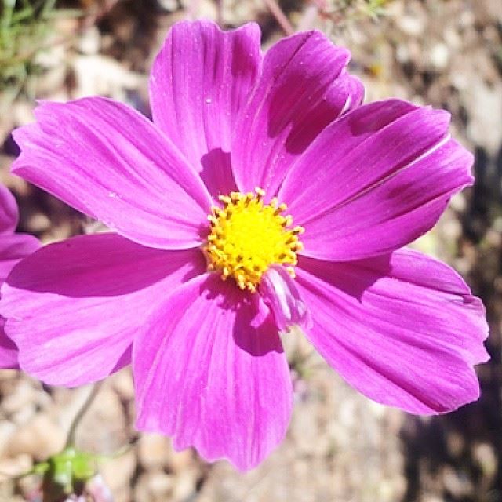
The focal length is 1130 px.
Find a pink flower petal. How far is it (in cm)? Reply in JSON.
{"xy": [114, 171], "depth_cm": 17.1}
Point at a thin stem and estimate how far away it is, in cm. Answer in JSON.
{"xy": [81, 414], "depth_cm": 20.9}
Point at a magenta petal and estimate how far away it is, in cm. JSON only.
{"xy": [214, 374], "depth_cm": 17.4}
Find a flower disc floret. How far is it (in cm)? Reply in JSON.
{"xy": [250, 238], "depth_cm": 18.1}
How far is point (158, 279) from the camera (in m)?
0.178
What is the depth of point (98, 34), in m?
0.280
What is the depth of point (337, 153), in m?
0.181
